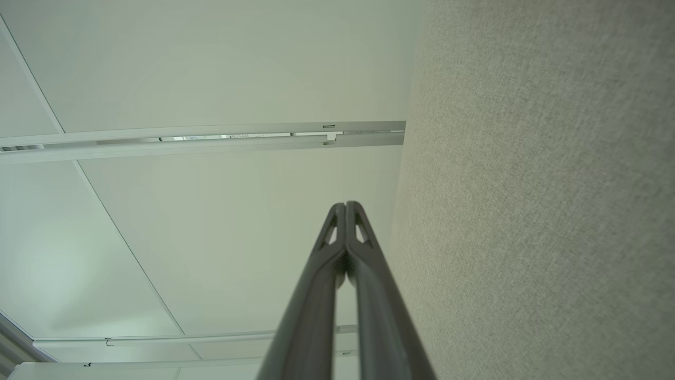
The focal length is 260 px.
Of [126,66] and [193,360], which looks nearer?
[126,66]

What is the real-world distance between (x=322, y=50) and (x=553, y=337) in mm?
659

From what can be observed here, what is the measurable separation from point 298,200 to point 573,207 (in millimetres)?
740

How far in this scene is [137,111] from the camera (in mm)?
657

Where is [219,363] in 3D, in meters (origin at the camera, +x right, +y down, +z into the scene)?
(-0.581, 0.855, 1.265)

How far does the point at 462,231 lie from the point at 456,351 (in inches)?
5.05

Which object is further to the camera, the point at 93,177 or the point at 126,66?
the point at 93,177

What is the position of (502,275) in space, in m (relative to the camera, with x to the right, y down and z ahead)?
(0.123, 0.063, 0.191)

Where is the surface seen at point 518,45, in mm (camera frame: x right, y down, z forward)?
(117, -94, 163)

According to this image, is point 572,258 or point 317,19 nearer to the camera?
point 572,258

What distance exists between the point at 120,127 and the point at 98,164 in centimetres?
13.3

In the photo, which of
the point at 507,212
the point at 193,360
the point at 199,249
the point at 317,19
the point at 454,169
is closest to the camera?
the point at 507,212

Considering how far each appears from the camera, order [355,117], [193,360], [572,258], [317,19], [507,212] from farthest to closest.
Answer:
[193,360], [355,117], [317,19], [507,212], [572,258]

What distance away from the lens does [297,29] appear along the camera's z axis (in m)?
0.597

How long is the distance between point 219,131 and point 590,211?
29.26 inches

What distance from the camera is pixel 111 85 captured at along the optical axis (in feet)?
2.028

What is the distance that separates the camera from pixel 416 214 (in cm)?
35.9

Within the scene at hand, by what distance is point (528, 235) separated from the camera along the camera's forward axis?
0.545 feet

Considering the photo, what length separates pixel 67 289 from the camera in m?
0.917

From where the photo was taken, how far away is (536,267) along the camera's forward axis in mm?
161

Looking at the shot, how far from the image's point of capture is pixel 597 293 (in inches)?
4.94

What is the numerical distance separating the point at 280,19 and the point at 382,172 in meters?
0.484

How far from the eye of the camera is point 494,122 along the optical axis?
19.1 centimetres
